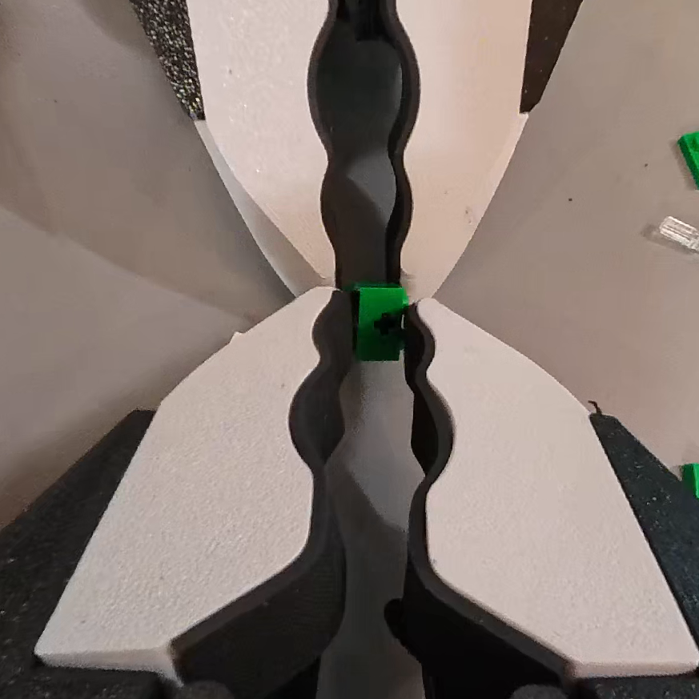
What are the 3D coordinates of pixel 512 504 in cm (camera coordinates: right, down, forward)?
(2.0, 1.9, 7.9)

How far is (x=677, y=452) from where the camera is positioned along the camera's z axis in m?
0.153

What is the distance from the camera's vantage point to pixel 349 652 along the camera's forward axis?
0.141 meters

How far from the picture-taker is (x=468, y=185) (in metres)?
0.135

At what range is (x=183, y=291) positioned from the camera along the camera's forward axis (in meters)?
0.166

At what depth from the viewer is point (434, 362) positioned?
10.4cm

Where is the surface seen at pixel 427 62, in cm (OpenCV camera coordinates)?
(1.5, -5.5, 12.4)

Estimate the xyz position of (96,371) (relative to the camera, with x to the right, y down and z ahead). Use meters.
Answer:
(-0.062, 0.006, 0.161)

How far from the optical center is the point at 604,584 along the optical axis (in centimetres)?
6.9

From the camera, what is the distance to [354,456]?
0.154 metres

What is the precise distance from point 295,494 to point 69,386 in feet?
0.328

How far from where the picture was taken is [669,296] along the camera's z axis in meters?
0.165

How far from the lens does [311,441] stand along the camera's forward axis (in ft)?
0.310
